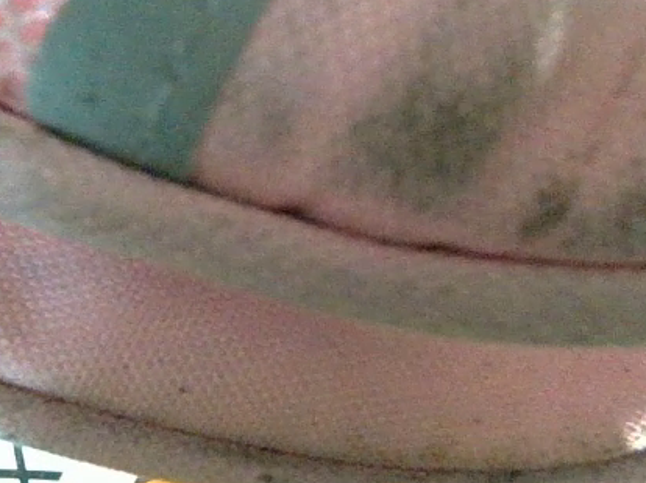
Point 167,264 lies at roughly 0.062 m from the camera.
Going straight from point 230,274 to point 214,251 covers 0.003 m.
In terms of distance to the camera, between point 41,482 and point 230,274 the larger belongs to point 41,482.
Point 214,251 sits 0.062 m from the camera.
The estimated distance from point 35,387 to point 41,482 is 0.185 m.
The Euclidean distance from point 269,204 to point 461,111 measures 0.021 m.
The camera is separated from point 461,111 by 0.061 m.
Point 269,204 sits 0.062 m from the camera.
